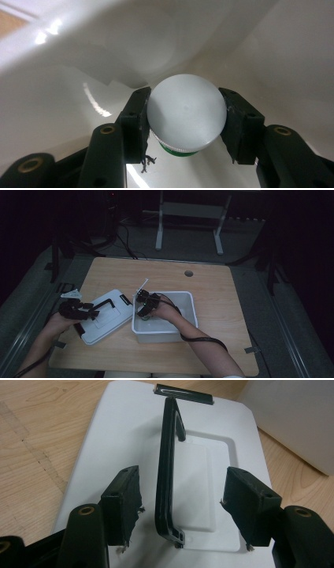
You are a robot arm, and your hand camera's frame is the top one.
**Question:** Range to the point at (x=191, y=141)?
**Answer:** 8.9 centimeters

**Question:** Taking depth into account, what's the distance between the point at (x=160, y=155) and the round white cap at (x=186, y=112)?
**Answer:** 6.8 centimeters

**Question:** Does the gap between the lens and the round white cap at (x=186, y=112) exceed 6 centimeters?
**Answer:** yes

